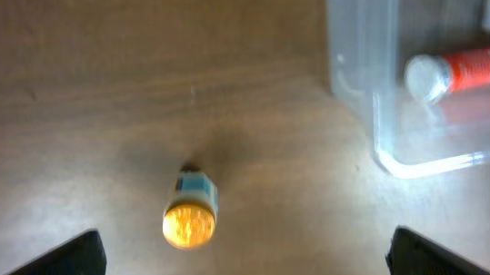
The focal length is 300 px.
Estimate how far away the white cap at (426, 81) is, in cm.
23.1
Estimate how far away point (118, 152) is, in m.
0.250
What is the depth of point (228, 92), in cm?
23.8
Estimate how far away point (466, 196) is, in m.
0.303
